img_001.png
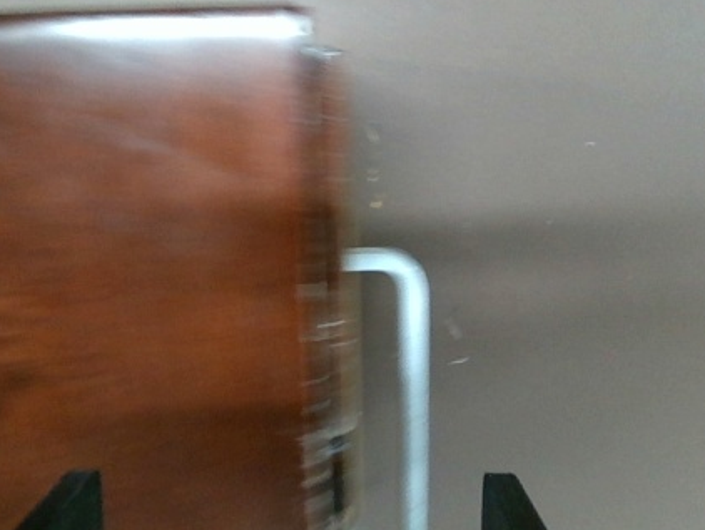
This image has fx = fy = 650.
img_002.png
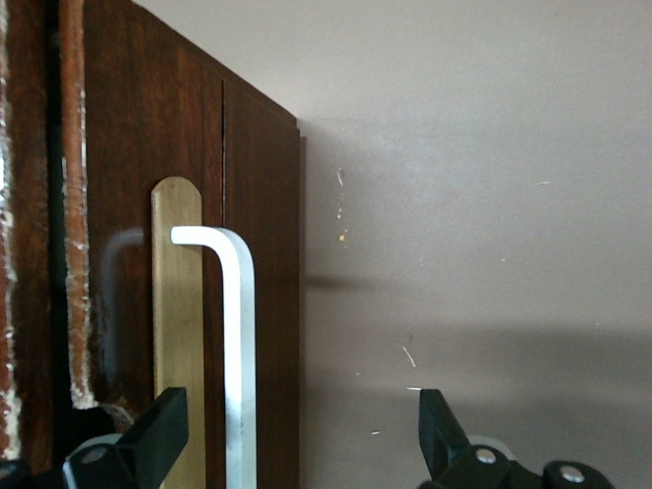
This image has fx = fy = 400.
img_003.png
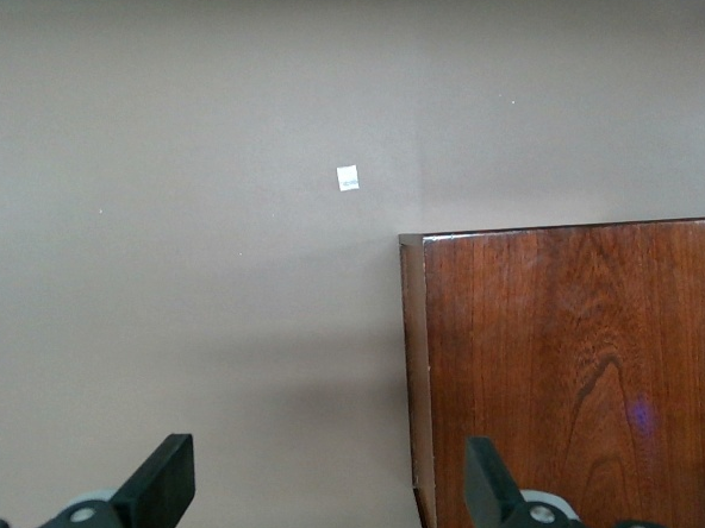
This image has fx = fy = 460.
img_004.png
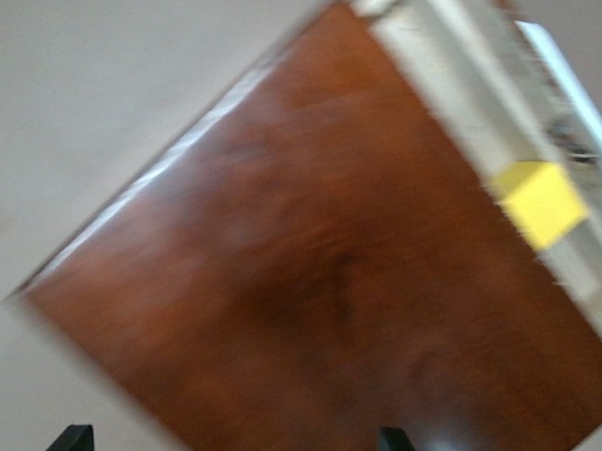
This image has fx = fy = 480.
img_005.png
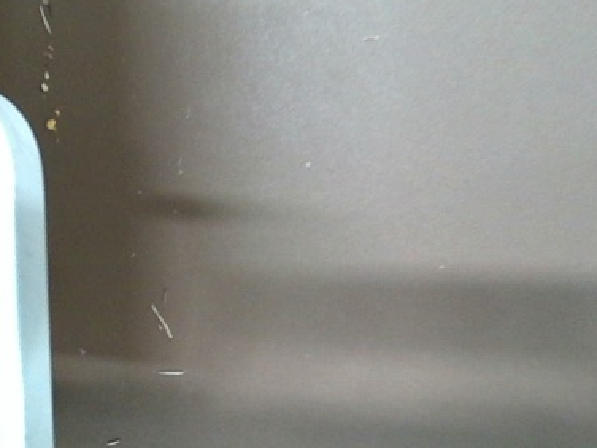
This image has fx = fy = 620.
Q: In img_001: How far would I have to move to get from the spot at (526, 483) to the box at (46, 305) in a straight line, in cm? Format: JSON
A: {"answer_cm": 37.5}
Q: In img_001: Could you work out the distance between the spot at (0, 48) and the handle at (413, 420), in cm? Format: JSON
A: {"answer_cm": 35.2}
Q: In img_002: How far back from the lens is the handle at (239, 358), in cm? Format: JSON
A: {"answer_cm": 15.5}
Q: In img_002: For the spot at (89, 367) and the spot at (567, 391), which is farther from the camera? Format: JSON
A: {"answer": "spot at (567, 391)"}
